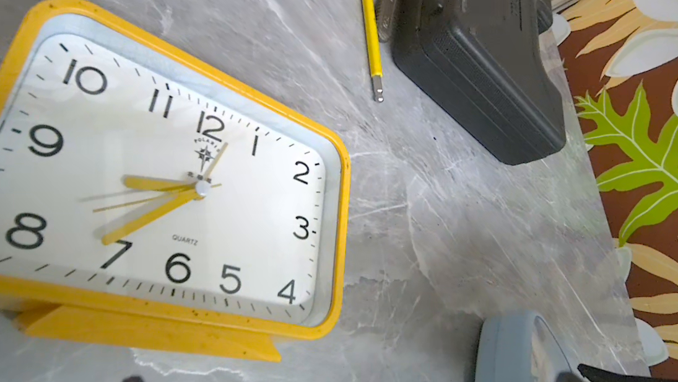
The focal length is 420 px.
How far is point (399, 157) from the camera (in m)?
0.322
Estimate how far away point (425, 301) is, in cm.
29.7
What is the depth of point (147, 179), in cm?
16.1
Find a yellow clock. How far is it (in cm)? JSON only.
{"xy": [138, 211], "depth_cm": 15.6}
